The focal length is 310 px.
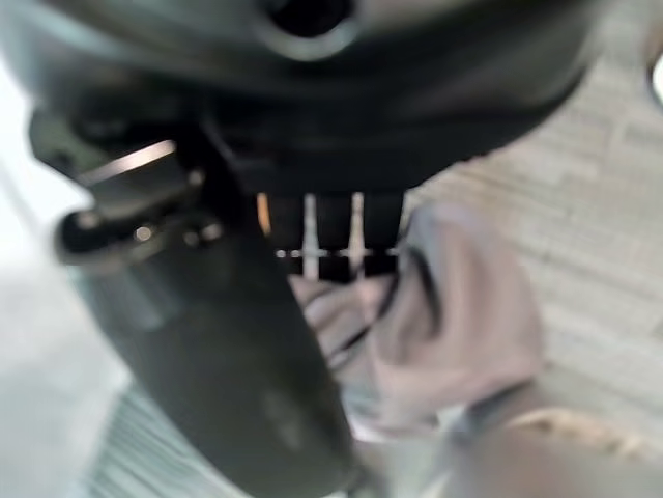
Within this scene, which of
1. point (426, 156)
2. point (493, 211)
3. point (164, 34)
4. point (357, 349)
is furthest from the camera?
point (493, 211)

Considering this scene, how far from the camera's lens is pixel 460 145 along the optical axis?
0.062 metres

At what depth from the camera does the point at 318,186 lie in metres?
0.073

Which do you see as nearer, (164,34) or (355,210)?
(164,34)

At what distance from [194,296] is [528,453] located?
16.9 cm

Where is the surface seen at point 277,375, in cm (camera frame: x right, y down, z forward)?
(-1.2, 2.6, 7.1)

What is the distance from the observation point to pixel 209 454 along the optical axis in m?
0.075

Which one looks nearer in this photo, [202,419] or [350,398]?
[202,419]

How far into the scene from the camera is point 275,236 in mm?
105

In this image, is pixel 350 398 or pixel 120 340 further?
pixel 350 398

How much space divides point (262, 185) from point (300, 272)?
0.145ft

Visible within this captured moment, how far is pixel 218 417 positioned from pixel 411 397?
0.059m

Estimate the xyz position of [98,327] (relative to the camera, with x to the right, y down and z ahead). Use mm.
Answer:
(-46, 13, 62)

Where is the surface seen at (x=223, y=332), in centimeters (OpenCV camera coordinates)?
(-2.2, 1.5, 6.5)

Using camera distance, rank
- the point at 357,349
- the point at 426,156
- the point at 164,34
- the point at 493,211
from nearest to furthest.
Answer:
the point at 164,34 < the point at 426,156 < the point at 357,349 < the point at 493,211

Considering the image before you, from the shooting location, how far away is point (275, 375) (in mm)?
71

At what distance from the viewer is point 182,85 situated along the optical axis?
0.163 feet

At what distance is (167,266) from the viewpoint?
0.059 meters

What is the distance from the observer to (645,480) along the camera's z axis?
14.9 centimetres

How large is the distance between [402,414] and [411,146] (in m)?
0.082

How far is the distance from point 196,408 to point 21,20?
7.3 centimetres

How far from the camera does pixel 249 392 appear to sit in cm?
7.0

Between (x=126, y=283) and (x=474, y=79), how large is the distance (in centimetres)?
7.0
